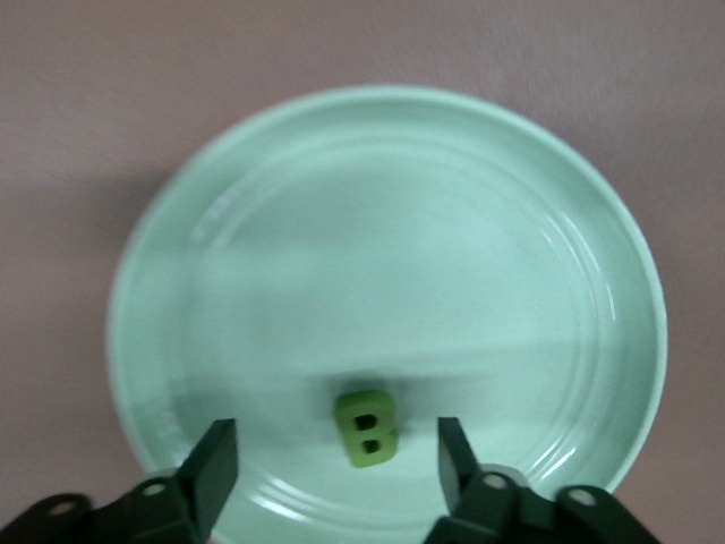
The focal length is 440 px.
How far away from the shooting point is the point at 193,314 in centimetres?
17.3

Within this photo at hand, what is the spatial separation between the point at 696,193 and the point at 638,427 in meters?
0.089

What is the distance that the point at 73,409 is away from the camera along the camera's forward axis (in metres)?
0.194

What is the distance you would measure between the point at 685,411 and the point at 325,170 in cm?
17.9

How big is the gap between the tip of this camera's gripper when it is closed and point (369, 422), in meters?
0.020

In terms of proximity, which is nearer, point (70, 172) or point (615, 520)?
point (615, 520)

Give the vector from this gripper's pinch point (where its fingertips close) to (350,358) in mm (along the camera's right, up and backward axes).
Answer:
(5, 25, -15)

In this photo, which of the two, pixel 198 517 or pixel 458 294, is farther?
pixel 458 294

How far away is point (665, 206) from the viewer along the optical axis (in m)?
0.161

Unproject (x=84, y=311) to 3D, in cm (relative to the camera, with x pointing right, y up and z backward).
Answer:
(-11.7, -1.6, -18.1)

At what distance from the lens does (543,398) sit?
17.7 cm

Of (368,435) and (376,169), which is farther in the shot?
(368,435)

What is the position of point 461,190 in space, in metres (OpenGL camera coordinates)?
(0.035, 0.030, -0.159)

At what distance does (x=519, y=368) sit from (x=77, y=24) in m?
0.207

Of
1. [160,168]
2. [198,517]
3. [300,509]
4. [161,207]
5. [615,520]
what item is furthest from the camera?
[300,509]

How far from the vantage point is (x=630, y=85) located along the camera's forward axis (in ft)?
0.496

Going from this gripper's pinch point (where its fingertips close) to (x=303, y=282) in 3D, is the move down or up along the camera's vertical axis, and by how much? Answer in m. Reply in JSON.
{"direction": "up", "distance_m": 0.056}

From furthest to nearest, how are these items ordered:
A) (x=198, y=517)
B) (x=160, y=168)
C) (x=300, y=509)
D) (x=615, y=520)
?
(x=300, y=509)
(x=160, y=168)
(x=198, y=517)
(x=615, y=520)

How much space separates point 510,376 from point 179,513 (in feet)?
0.423

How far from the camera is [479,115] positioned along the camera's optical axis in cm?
13.5

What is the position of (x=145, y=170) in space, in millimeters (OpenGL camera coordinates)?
(-83, 39, -165)

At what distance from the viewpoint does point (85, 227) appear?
172 mm

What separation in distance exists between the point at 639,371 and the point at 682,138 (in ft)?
0.277

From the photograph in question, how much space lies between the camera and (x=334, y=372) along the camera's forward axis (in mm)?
181

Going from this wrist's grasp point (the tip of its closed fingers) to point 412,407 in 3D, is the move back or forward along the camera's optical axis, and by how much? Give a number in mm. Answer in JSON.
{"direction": "forward", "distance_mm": 20}

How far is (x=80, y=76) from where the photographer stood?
15.7cm

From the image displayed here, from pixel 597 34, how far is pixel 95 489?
28.2 centimetres
